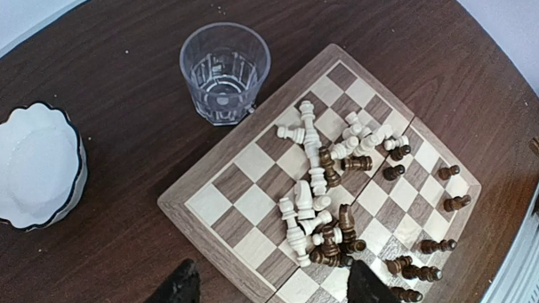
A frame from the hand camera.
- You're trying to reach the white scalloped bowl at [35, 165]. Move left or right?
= left
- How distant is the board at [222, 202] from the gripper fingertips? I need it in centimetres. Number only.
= 19.4
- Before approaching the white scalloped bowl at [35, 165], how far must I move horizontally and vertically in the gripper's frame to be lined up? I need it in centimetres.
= 27.5 to the left, 7.2 down
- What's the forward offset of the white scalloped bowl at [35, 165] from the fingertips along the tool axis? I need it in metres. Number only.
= 0.158
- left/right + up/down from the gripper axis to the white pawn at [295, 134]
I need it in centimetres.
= 2.1 to the right, 5.2 down
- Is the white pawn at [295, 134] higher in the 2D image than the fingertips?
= Yes
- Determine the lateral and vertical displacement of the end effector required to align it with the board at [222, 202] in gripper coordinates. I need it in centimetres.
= 5.0 to the left, 10.1 down
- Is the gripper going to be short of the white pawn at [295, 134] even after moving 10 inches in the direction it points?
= No
